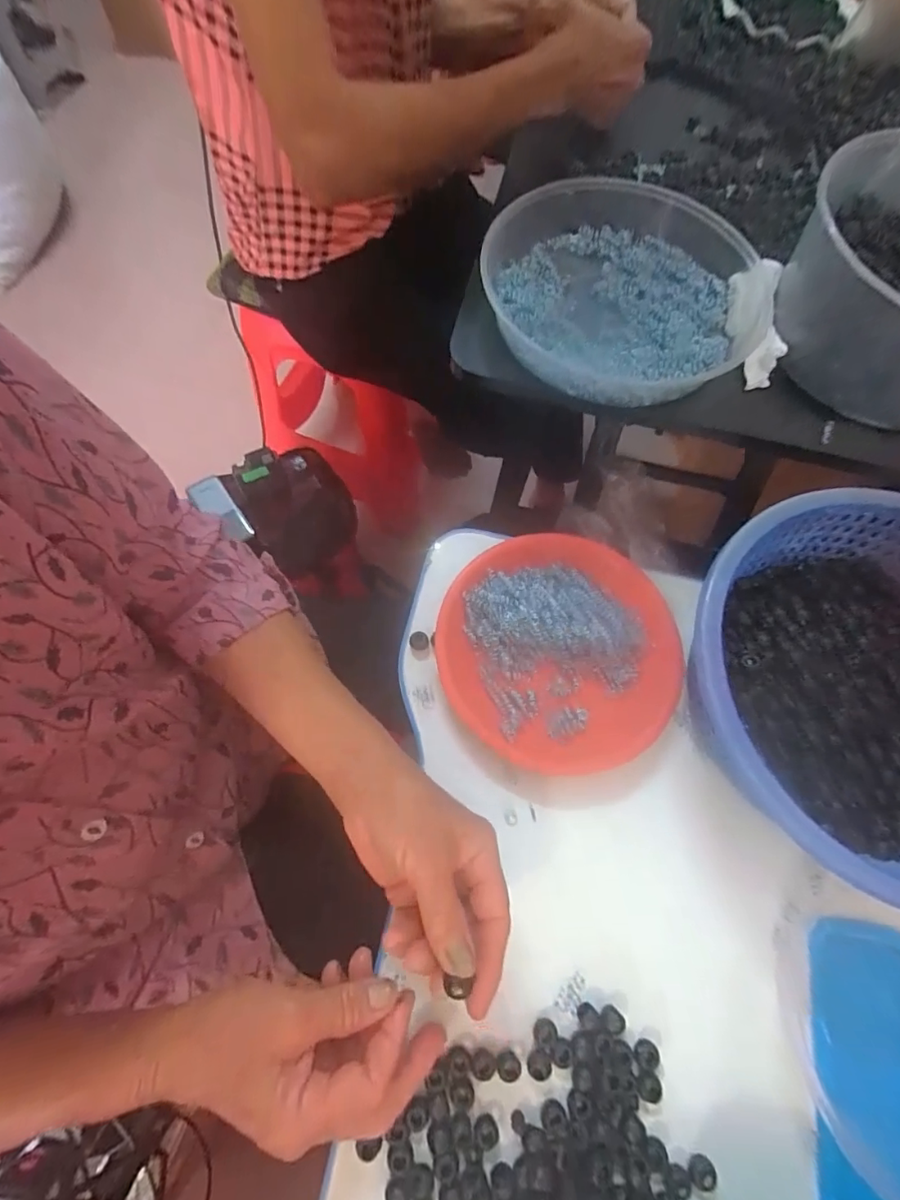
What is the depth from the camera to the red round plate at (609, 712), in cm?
42.1
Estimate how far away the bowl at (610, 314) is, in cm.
42.8
